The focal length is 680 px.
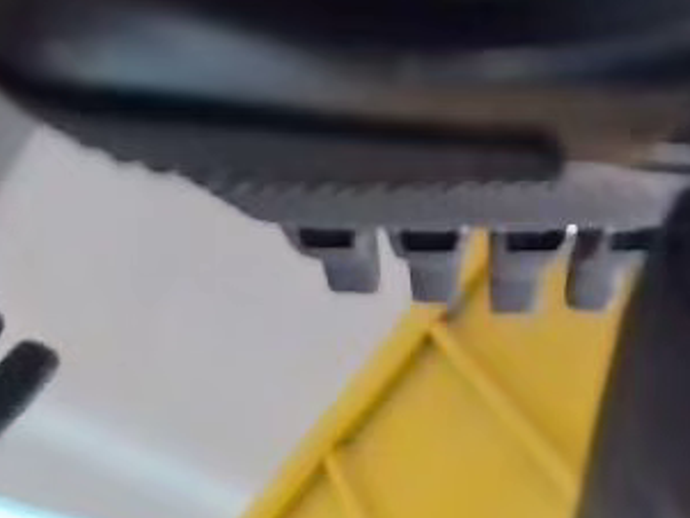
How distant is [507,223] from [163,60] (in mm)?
32

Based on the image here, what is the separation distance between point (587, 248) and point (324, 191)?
0.191 feet

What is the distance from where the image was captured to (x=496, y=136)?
54 millimetres

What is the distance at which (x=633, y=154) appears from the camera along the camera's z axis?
52mm

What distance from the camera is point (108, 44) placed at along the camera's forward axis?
5.5cm

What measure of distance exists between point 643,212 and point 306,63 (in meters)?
0.03

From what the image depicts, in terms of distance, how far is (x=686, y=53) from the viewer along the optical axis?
4.7cm

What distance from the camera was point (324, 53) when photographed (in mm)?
52

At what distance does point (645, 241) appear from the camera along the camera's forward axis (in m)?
0.10

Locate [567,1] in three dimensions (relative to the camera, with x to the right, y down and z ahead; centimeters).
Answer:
(1.5, -1.6, 4.8)

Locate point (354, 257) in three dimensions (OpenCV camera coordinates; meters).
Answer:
(0.002, 0.000, 0.112)

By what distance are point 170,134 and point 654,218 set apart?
40 millimetres

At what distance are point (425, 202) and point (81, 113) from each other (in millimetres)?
28

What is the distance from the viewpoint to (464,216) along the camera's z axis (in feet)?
0.22

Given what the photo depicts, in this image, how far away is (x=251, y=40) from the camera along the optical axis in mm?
53

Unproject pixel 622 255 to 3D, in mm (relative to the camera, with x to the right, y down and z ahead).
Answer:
(44, -1, 107)

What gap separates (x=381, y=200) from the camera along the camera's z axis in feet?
0.22
